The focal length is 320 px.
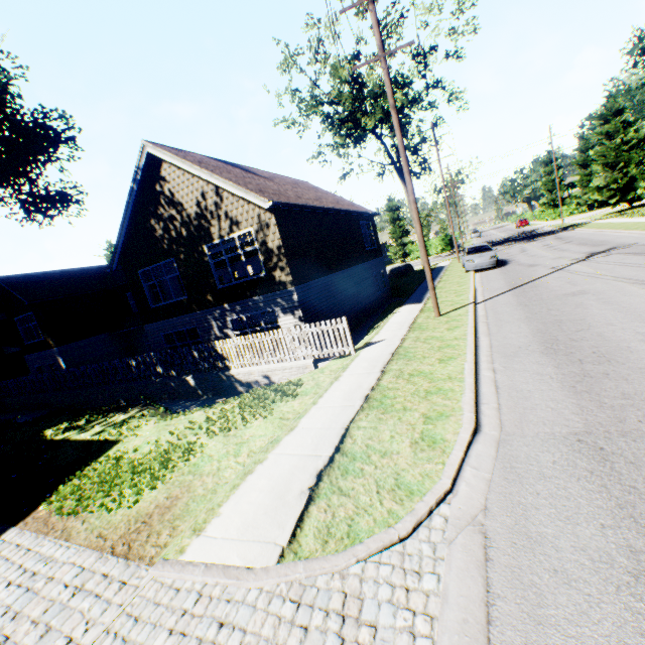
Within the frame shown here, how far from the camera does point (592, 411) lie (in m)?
4.67

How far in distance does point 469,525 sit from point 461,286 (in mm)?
15161

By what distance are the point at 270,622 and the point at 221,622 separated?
0.52m

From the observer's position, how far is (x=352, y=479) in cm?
448

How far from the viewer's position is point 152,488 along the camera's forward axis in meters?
5.78

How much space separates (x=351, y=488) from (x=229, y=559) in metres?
1.66

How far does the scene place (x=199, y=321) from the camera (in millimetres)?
16359

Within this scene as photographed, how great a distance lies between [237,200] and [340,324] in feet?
24.2

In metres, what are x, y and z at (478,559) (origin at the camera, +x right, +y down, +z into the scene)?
(1.46, 2.23, 3.02)

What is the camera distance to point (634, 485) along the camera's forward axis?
334 cm

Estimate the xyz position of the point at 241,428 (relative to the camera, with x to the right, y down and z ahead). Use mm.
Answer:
(-1842, 2415, 7324)

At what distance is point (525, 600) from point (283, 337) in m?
9.52

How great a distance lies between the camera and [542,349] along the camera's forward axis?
7.15m

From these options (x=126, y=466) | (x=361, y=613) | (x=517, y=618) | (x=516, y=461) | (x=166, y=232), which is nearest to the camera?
(x=517, y=618)

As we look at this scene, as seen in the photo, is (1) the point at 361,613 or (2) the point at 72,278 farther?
(2) the point at 72,278

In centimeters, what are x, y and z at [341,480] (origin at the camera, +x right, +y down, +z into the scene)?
(26, 221, 452)

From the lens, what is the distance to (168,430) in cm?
846

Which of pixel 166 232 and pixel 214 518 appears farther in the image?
pixel 166 232

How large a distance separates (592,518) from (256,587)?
11.1 feet

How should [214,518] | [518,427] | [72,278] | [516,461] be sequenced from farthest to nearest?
[72,278], [518,427], [214,518], [516,461]

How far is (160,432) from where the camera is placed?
847cm

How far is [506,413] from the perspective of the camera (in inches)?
205
